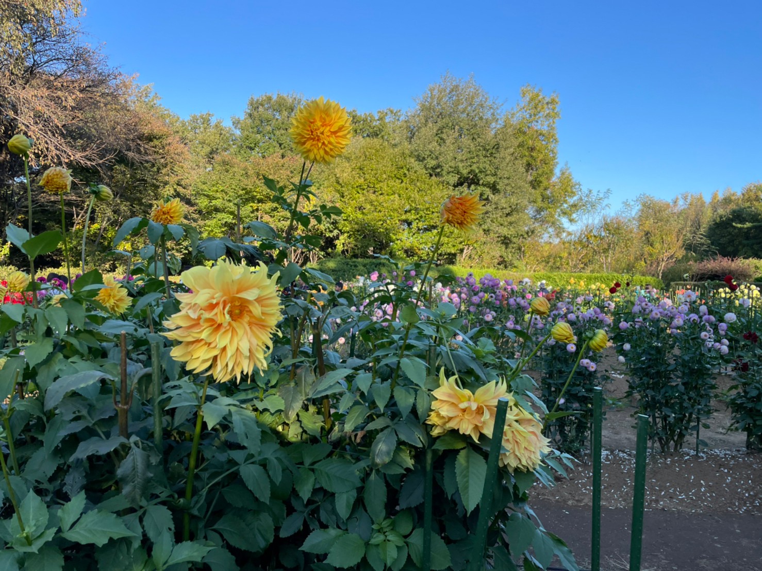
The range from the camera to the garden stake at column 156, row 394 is 4.7 ft.
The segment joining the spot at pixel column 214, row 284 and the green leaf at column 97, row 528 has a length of 1.7 ft.
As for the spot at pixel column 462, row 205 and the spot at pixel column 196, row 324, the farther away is the spot at pixel column 462, row 205.
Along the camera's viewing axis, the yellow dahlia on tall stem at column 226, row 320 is 4.1 ft out.
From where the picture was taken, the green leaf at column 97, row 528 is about 4.2 ft away.
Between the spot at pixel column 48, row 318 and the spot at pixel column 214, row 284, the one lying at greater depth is the spot at pixel column 48, row 318.
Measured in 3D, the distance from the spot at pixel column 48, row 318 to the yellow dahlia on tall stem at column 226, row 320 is 1.7 ft.
